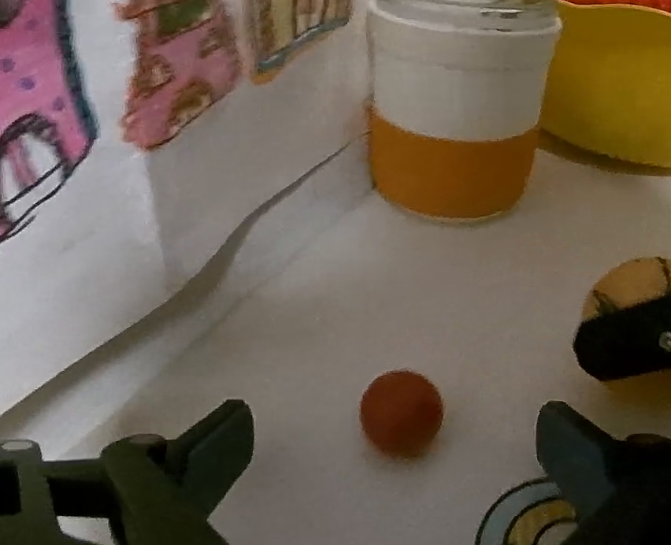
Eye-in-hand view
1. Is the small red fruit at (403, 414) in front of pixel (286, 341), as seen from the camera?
Yes.
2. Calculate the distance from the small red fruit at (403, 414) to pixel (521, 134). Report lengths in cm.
14.4 centimeters.
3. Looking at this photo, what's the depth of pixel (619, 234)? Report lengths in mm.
253 millimeters.
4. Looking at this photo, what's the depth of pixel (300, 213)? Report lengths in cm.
24.6 centimeters.
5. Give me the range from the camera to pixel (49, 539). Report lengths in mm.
65 millimeters.
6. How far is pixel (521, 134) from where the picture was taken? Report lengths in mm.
241 millimeters.
